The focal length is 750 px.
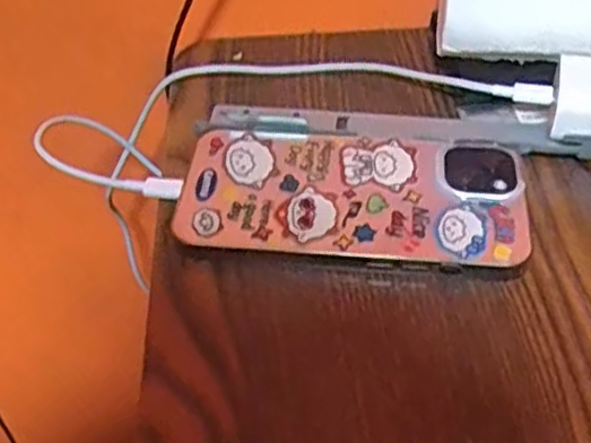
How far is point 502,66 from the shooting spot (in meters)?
0.37

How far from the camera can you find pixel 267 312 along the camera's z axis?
288mm

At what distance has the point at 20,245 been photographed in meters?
0.52

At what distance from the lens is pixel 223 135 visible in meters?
0.34

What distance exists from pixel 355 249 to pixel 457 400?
0.07 meters

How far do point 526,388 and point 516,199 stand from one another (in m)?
0.08

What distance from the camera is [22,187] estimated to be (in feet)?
1.55

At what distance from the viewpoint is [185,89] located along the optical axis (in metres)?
0.37

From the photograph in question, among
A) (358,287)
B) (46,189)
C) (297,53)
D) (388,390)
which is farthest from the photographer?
(46,189)

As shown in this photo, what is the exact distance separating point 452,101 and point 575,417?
166 mm

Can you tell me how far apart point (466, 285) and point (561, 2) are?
14.9 centimetres

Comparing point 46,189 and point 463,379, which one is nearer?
point 463,379

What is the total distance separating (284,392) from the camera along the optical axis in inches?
10.47

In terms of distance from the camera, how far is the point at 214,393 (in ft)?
0.86

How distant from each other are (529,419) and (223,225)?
5.33 inches

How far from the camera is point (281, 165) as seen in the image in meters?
0.33

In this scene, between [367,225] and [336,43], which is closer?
[367,225]

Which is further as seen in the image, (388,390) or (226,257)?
(226,257)

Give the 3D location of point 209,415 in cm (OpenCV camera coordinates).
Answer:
(-2.9, 6.6, 25.8)

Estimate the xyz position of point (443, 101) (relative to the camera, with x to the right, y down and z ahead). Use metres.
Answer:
(0.071, -0.058, 0.365)

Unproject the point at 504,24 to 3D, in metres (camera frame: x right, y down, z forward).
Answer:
(0.097, -0.091, 0.351)

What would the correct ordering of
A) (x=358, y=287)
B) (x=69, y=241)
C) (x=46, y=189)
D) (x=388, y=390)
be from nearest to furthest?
(x=388, y=390) < (x=358, y=287) < (x=46, y=189) < (x=69, y=241)

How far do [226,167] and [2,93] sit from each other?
0.14 metres
